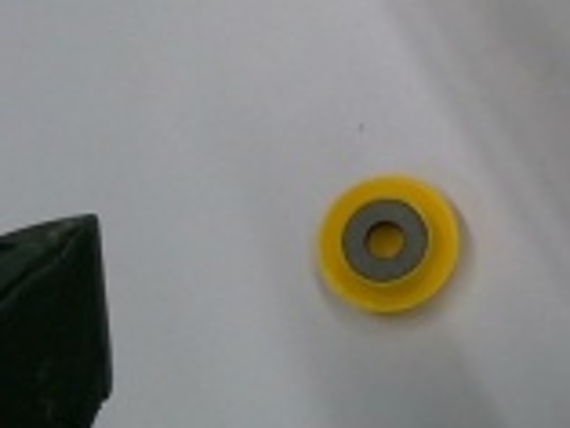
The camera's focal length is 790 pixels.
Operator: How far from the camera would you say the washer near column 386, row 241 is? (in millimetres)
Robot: 167 millimetres.
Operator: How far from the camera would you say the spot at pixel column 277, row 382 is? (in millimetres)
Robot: 166 millimetres.
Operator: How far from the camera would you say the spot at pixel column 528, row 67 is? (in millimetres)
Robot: 174 millimetres.
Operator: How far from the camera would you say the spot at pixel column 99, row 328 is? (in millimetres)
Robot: 93 millimetres.
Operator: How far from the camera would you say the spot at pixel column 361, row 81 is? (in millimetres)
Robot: 185 millimetres.
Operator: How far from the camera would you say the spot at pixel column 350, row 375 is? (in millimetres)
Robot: 163 millimetres.
